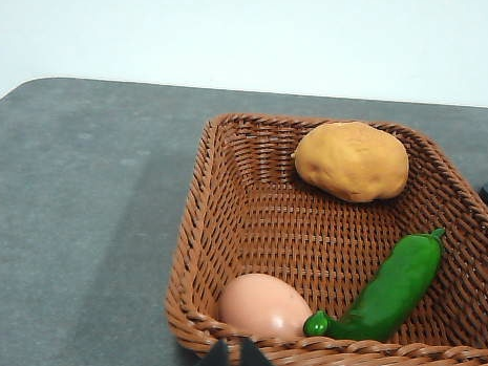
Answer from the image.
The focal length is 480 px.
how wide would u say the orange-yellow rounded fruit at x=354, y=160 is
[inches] 2.5 in or so.
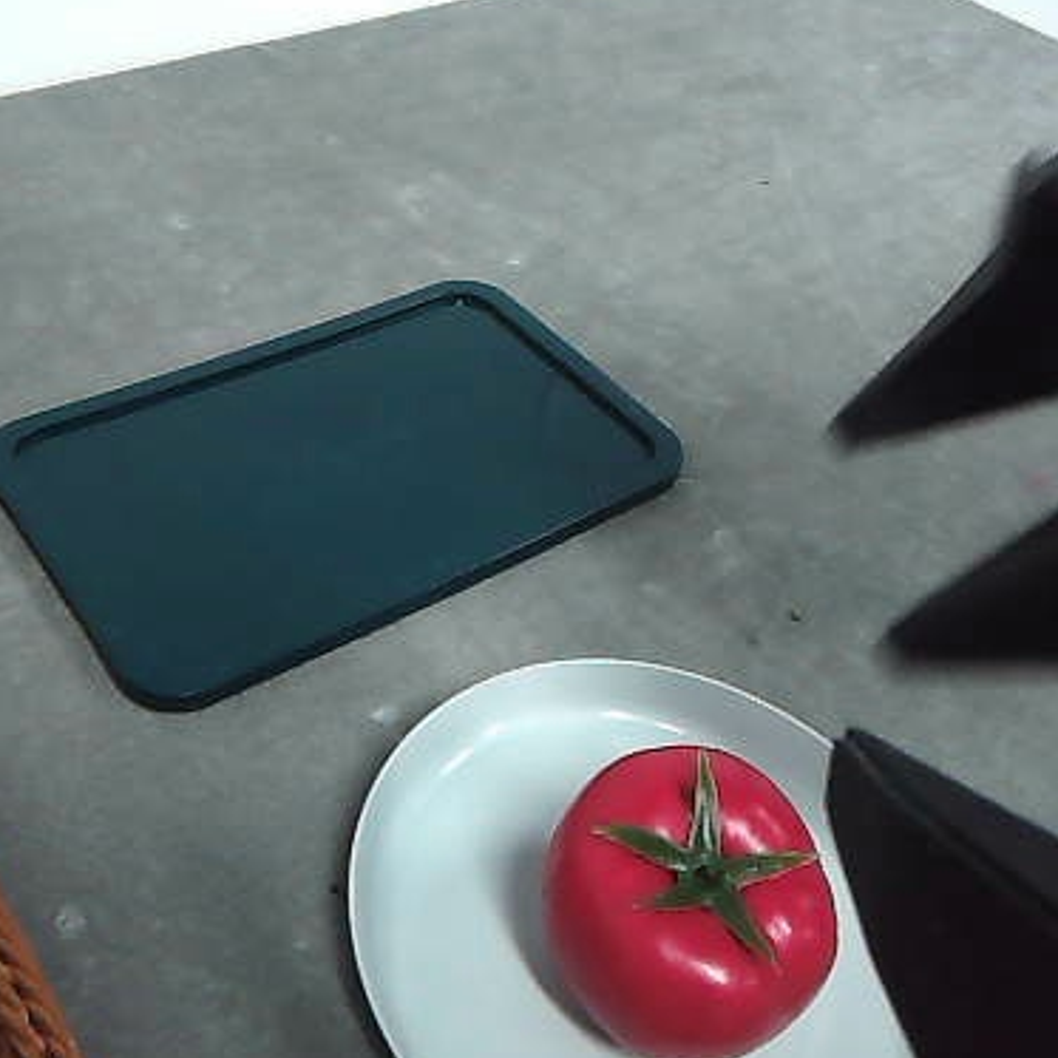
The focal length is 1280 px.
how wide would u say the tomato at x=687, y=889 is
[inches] 3.2 in or so.
